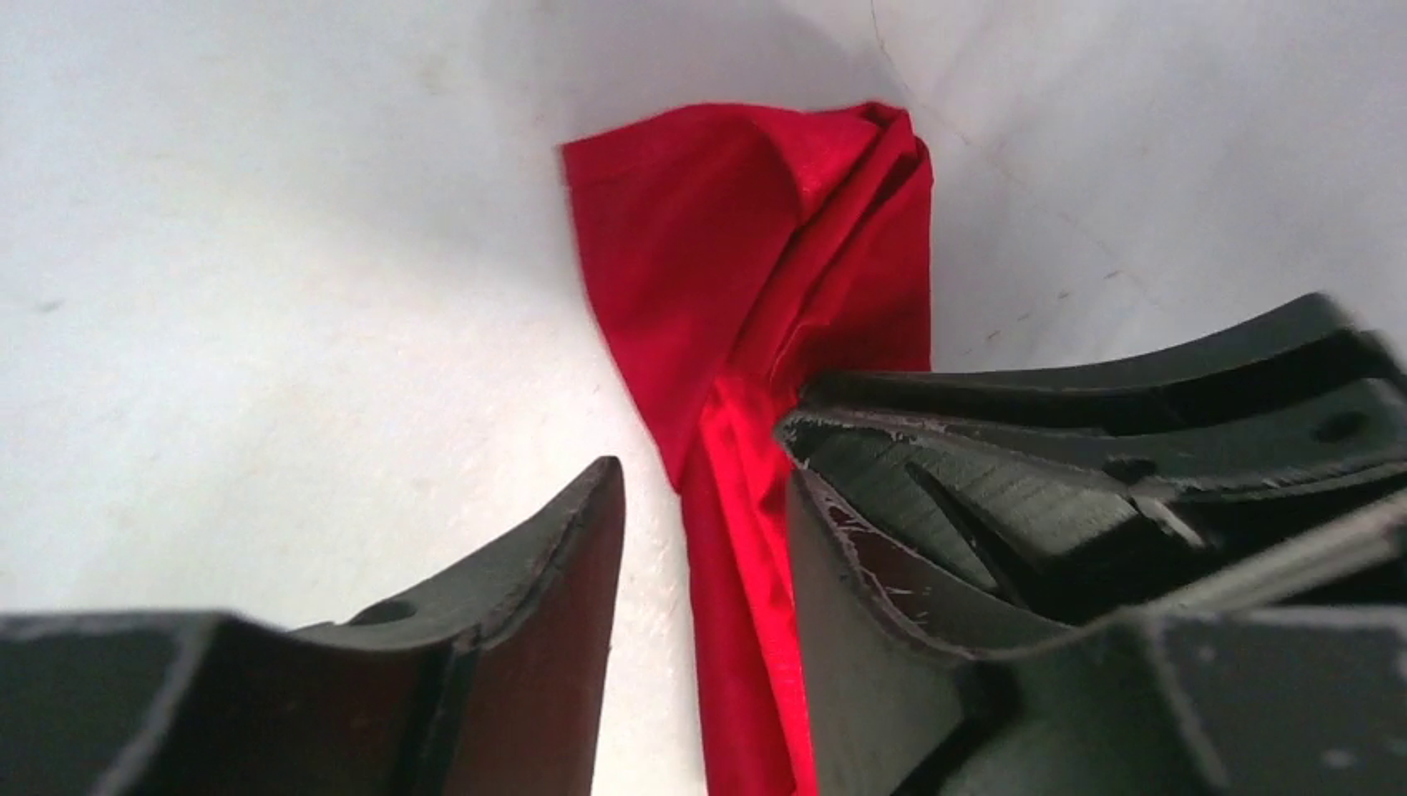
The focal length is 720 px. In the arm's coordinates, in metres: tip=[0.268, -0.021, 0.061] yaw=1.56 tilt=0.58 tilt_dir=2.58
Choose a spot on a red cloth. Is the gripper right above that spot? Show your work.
Red cloth: at (749, 208)
Spot straight below the gripper: (643, 401)
Offset right in the image ≈ 0.025 m
Offset up in the image ≈ 0.050 m
Image right, in the arm's axes = (cos(yaw), sin(yaw)) = (cos(1.56), sin(1.56)) = (0.011, 1.000)
Image up, in the arm's axes = (-sin(yaw), cos(yaw)) = (-1.000, 0.011)
Move = offset right × image right + offset up × image up = 0.025 × (0.011, 1.000) + 0.050 × (-1.000, 0.011) = (-0.050, 0.026) m
Goal = tip + move = (0.268, -0.021) + (-0.050, 0.026) = (0.218, 0.005) m
Distance to move = √((-0.050)² + 0.026²) = 0.056 m
Lined up (within 0.02 m)? 0.056 ≥ 0.02, so no
